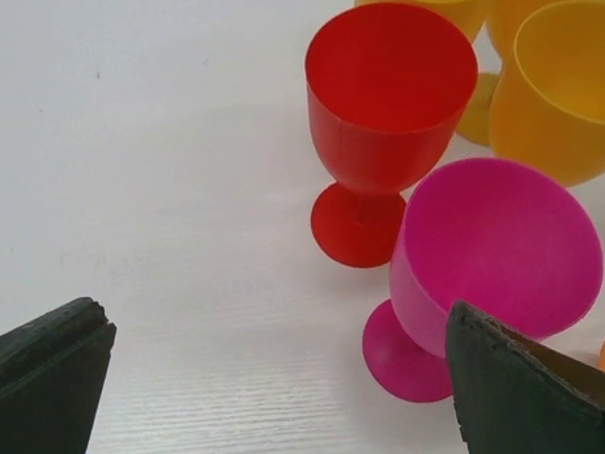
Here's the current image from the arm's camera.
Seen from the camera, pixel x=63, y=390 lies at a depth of 11.8 cm.
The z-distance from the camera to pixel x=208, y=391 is 36.5 cm.
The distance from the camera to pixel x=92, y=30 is 50.2 cm.
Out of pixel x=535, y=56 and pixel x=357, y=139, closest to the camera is pixel x=357, y=139.
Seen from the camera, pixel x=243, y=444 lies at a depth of 35.1 cm.
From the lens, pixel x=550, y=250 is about 25.6 cm away.
